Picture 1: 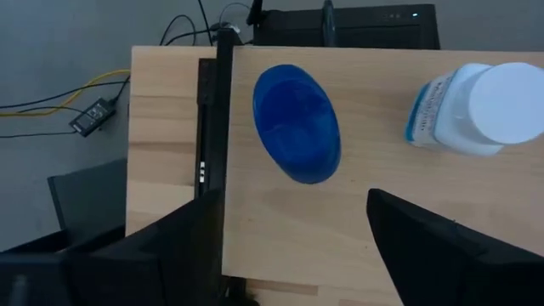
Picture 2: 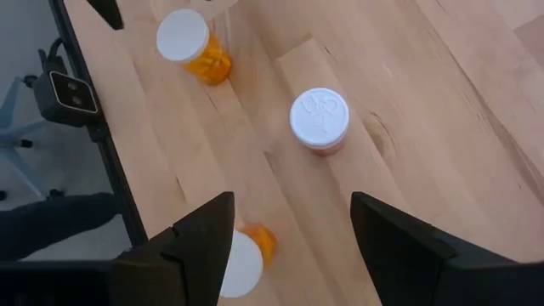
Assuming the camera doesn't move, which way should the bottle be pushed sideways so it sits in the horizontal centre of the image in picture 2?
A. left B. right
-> B
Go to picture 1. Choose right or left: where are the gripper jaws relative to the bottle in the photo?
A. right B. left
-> B
